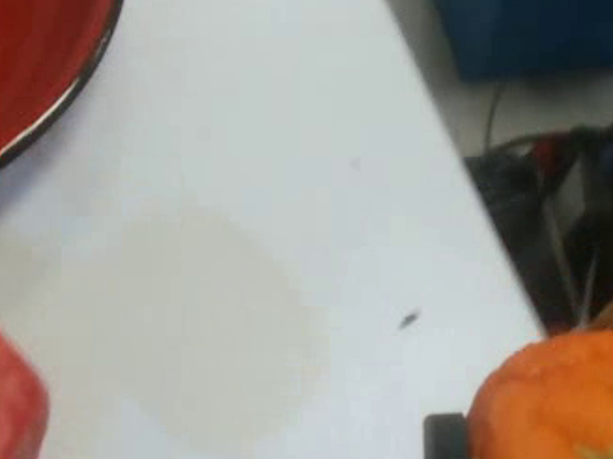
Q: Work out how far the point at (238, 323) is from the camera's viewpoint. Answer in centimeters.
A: 38.8cm
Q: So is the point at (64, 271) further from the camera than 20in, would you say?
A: No
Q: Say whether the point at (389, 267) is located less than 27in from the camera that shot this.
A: Yes
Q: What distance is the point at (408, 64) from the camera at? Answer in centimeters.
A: 45.0cm
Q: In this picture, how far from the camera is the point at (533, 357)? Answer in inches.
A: 6.9in
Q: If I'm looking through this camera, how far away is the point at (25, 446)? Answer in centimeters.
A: 31.1cm
